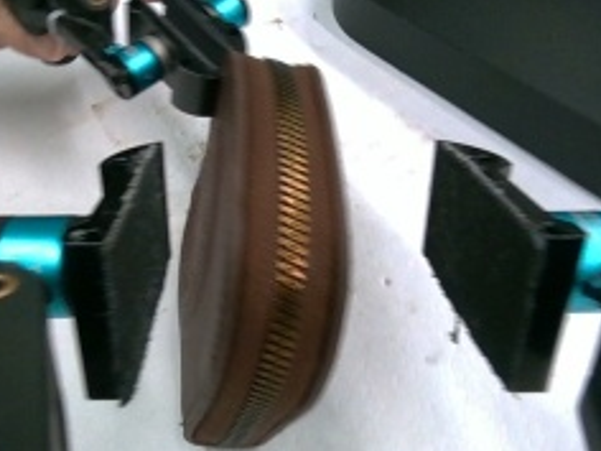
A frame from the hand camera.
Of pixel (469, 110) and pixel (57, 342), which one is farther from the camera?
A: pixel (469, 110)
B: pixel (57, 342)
A
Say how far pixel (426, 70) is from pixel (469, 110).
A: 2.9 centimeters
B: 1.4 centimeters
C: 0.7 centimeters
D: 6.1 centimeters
A
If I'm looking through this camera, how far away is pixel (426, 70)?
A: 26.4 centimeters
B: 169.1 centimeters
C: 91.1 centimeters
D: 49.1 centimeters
A
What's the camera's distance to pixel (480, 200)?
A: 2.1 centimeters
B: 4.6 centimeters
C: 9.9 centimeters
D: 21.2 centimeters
C
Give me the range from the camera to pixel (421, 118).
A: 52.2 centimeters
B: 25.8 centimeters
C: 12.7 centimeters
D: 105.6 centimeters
B
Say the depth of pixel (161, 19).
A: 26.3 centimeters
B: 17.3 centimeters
B
